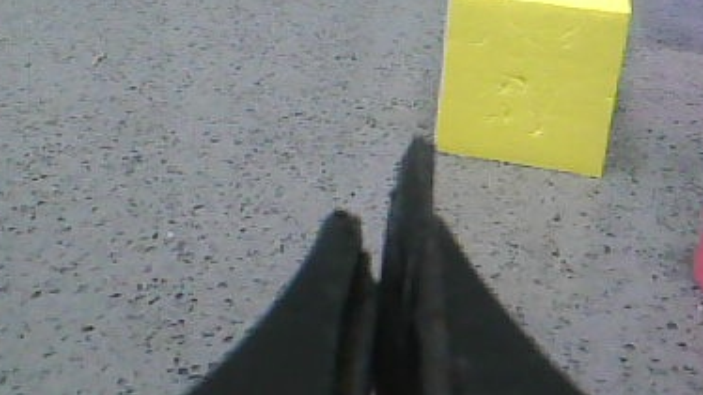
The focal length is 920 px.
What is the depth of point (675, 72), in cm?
41.5
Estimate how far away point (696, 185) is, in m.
0.322
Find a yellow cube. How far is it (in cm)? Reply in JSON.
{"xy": [536, 19], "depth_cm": 30.5}
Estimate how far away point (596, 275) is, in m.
0.269
